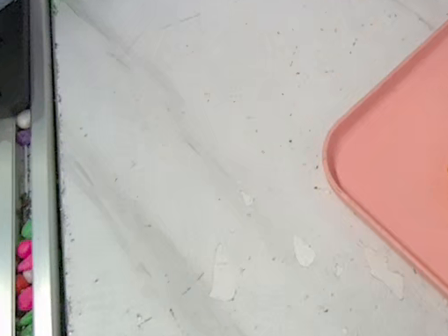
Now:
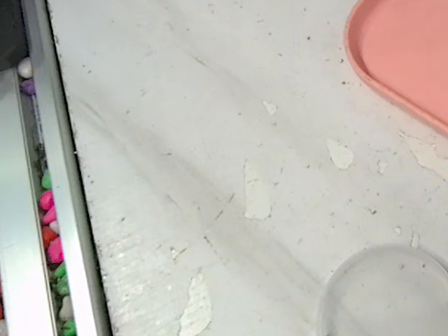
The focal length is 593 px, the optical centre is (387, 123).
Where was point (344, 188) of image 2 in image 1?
[303, 284]
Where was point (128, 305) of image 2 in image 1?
out of view
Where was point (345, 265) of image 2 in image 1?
out of view
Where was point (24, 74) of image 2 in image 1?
[21, 124]
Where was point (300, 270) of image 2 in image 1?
out of view
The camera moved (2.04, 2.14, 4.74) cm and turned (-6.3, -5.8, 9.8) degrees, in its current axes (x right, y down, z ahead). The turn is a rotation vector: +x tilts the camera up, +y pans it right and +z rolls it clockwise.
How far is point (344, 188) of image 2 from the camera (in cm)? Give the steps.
In image 1: (303, 284)
Lens distortion: small, but non-square pixels can throw off triangulation
Estimated depth ≈ 29.7 cm
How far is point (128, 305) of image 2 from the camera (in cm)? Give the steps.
In image 1: out of view, so can't triangulate
Estimated depth ≈ 27.6 cm
